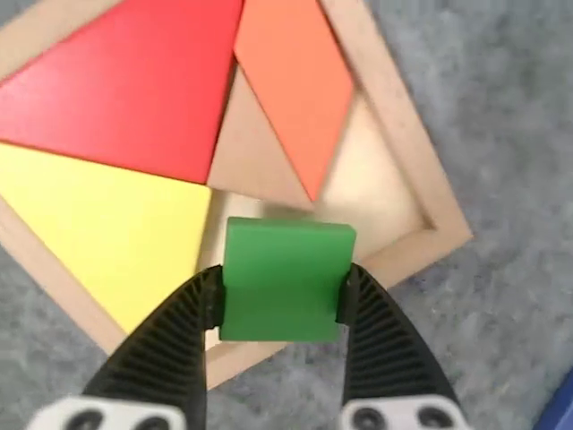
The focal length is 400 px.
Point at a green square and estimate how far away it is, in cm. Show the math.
Location: (285, 268)
Edge pixels: (223, 278), (340, 284)
Apparent size = √((340 - 223)² + (284 - 278)²) = 117 px
Actual size ≈ 3.3 cm
Distance from the camera = focal length × actual size / apparent size = 400 × 3.3 / 117 = 11.3 cm
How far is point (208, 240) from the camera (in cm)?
13.0
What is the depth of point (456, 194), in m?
0.139
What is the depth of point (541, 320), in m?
0.162
